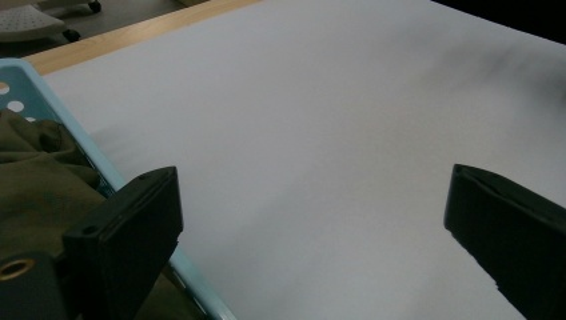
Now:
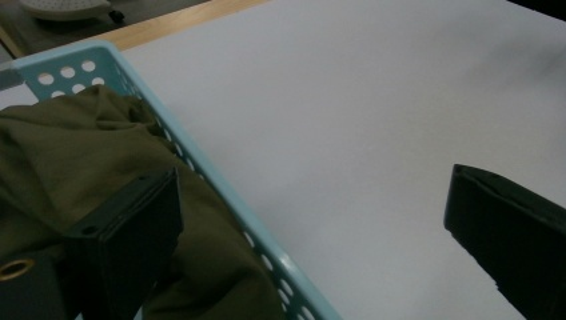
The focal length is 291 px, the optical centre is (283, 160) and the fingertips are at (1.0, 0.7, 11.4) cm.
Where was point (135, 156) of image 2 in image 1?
[26, 194]
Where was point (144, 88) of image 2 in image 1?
[62, 111]
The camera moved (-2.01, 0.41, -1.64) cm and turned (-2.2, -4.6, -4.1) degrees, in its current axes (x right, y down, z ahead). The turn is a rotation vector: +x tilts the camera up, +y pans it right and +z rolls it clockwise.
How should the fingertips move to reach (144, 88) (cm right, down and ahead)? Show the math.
In image 1: (62, 111)
Lens distortion: small
Corrected for the turn = (62, 111) rotated by (2.2, 4.6, 4.1) degrees = (99, 88)
Parallax in x = 99 - 144 = -45 px
Pixels from centre = 99 - 283 = -184 px
Depth = (focal length * move right - pixels from centre * move ahead) / parallax = (291 * (-2.01) - (-184) * (-1.64)) / (-45) = (-584.91 - 301.76) / (-45) = -886.67 / (-45) = 19.7 cm
Right of the camera = (x - centre x) * depth / focal length = (144 - 283) * 19.7 / 291 = -9.4 cm
Down from the camera = (y - centre y) * depth / focal length = (88 - 160) * 19.7 / 291 = -4.9 cm
Offset = (right, down, depth) - fingertips = (-9.4, -4.9, 19.7) - (1.0, 0.7, 11.4) = (-10.4, -5.6, 8.3) cm
Is that point where the fingertips would close? no
